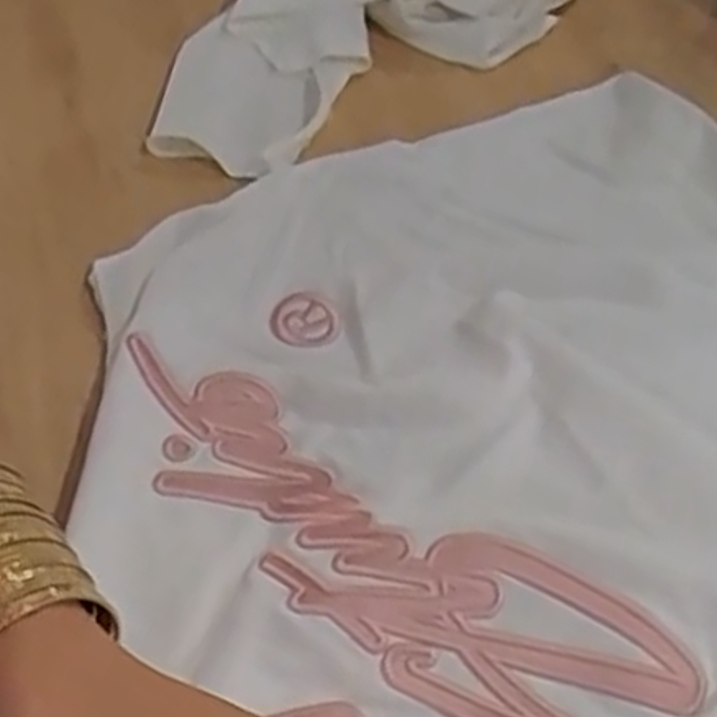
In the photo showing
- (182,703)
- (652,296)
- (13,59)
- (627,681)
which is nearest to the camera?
(182,703)

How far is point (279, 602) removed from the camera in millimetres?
430

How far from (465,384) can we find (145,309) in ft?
0.535

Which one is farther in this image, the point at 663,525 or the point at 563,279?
the point at 563,279

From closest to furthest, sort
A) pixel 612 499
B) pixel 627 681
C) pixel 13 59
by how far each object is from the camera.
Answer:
pixel 627 681 → pixel 612 499 → pixel 13 59

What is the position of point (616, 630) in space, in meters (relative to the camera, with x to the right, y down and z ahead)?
(0.108, 0.114, 0.440)

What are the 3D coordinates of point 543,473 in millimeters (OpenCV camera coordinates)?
(88, 54, 492)

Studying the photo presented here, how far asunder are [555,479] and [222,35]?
374 millimetres

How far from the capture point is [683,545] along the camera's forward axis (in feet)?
1.498

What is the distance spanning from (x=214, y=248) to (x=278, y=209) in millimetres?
48

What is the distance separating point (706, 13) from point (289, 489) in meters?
0.493

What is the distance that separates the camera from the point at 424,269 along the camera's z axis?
0.559 m

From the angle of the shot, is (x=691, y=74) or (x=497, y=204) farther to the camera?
(x=691, y=74)

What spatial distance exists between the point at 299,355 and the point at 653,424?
0.585 ft

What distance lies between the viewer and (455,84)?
0.679 m

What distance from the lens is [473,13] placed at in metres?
0.679

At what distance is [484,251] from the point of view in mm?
576

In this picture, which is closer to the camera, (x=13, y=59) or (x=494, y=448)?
(x=494, y=448)

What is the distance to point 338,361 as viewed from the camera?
52.7 centimetres

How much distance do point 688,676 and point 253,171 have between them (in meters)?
0.354

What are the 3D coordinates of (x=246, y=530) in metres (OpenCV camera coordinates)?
(-0.049, 0.075, 0.460)

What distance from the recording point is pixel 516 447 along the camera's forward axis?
501 millimetres

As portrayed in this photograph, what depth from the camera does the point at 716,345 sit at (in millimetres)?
543
